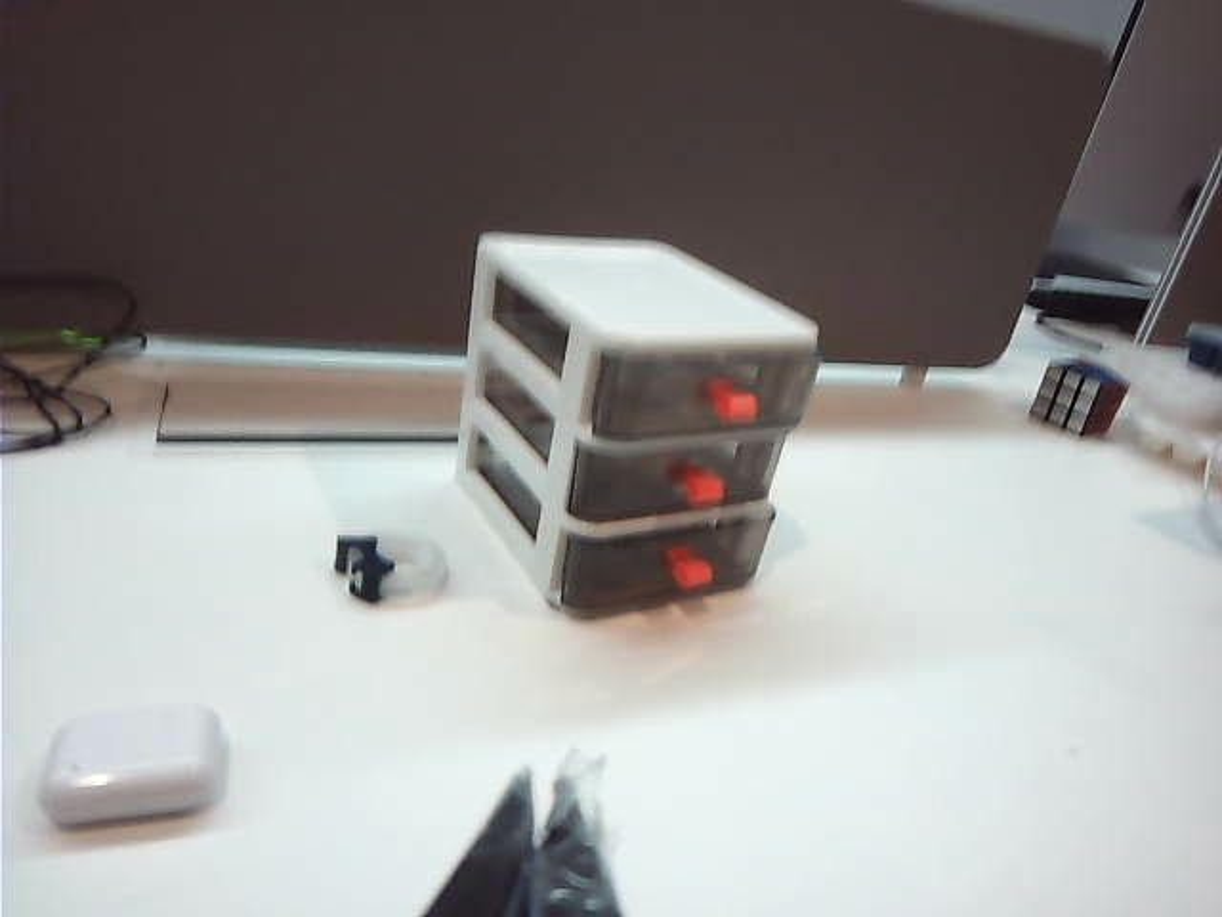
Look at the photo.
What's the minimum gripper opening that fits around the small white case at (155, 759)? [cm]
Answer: Looks like 4 cm.
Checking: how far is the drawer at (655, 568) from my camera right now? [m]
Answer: I'd say 0.46 m.
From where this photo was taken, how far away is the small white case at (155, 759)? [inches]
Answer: I'd say 12 in.
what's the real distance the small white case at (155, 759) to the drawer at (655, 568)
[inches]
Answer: Somewhere around 10 in.
